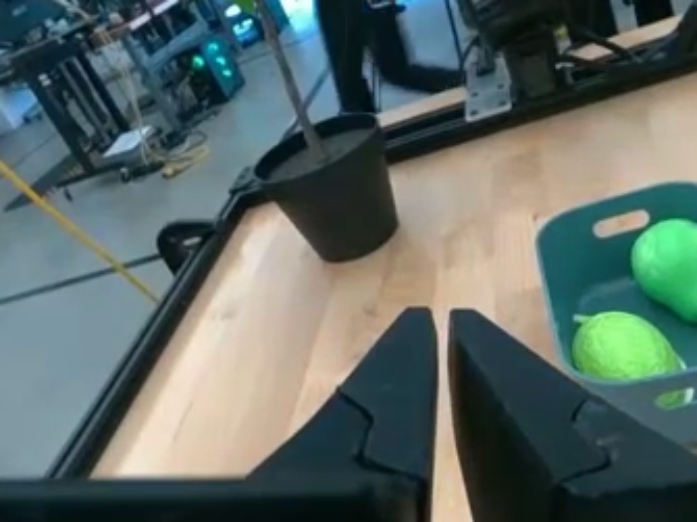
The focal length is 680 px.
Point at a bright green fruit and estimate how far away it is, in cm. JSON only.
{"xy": [677, 261], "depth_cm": 37.3}
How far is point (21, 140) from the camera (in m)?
5.309
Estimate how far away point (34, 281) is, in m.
3.316
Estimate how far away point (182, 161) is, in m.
4.123
